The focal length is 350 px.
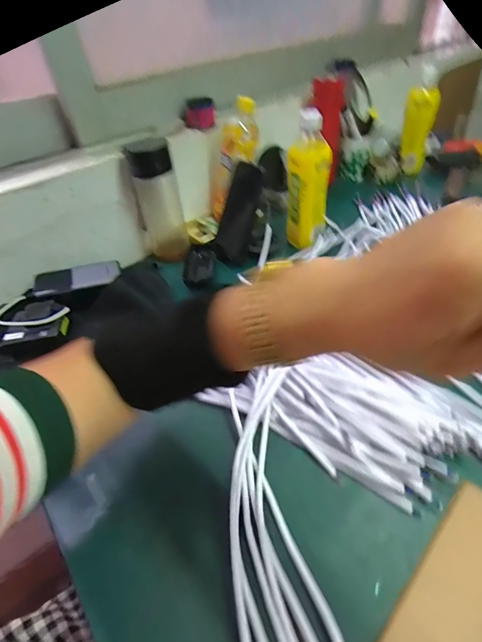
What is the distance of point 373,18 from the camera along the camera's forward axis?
0.901 m

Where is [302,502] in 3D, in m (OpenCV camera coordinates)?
(0.058, 0.171, 0.330)

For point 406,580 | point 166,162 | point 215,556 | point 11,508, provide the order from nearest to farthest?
point 11,508
point 406,580
point 215,556
point 166,162

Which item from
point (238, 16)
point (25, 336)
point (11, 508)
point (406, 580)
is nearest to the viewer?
point (11, 508)

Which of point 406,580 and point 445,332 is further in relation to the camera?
point 406,580

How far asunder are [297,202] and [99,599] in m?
0.588

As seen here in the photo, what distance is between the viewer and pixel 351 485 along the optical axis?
0.341 meters

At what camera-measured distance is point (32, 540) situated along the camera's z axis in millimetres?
928

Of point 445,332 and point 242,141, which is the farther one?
point 242,141

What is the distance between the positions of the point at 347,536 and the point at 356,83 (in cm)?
89.0

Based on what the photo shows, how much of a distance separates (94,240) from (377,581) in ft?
2.010

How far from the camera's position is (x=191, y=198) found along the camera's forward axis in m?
0.799

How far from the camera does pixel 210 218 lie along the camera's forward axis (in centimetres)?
71.4

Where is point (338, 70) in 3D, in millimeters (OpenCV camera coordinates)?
(223, -574, 799)

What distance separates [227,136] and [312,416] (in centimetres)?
50.9

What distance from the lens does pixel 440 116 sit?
1174mm

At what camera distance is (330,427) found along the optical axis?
0.370m

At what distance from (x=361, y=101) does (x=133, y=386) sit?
85.3cm

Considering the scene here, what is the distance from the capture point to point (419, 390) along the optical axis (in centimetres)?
37.8

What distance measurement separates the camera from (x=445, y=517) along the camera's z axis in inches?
12.24

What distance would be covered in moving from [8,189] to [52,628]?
1.864ft

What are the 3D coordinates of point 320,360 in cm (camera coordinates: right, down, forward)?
(9.2, 4.6, 40.4)

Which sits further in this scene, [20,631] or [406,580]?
[20,631]
